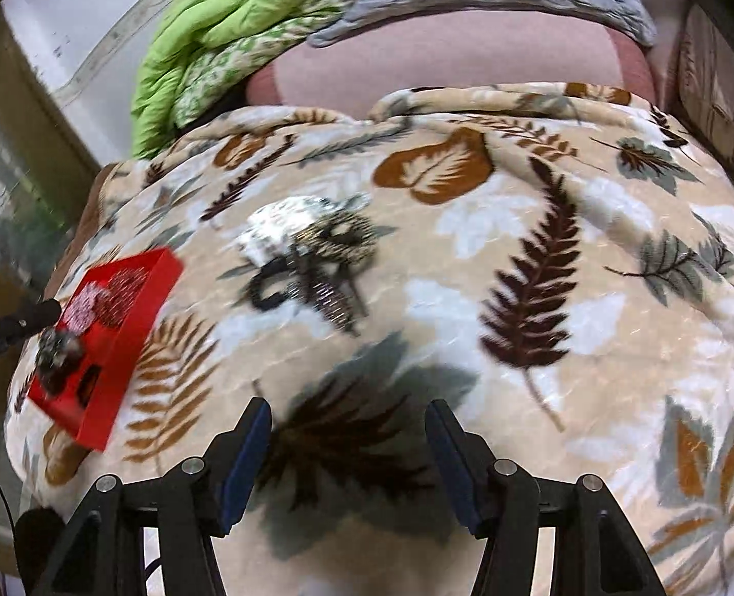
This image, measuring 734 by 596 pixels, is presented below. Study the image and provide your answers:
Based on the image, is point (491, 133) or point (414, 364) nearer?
point (414, 364)

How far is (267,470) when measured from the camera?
16.3cm

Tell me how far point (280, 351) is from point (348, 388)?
0.06 m

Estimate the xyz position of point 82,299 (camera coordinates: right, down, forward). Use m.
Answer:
(-0.408, -0.008, 0.315)

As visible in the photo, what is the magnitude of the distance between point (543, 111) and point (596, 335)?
34.5cm

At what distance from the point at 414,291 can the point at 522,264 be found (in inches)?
3.43

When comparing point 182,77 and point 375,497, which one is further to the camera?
point 182,77

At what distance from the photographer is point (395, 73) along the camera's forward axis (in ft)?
1.39

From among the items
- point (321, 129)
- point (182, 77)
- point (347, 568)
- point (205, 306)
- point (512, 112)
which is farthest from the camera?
point (182, 77)

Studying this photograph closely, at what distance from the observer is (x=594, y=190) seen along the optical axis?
0.659 ft

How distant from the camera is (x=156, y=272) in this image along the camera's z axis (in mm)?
289

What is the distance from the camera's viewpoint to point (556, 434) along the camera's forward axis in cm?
13.6

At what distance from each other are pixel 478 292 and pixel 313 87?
1.583 feet

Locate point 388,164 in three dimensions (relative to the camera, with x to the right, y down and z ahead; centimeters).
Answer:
(2.5, -15.3, 33.6)

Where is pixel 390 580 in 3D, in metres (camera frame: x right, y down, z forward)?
(0.015, 0.139, 0.109)

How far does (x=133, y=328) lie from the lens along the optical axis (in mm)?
255

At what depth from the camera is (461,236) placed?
0.24 meters

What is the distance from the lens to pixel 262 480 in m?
0.16

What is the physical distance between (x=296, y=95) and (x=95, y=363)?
1.744 feet

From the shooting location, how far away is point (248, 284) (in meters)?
0.27

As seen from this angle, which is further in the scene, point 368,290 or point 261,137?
point 261,137

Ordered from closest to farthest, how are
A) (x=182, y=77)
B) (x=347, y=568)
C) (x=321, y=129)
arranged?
(x=347, y=568)
(x=321, y=129)
(x=182, y=77)

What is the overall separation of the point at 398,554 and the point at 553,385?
0.12 m
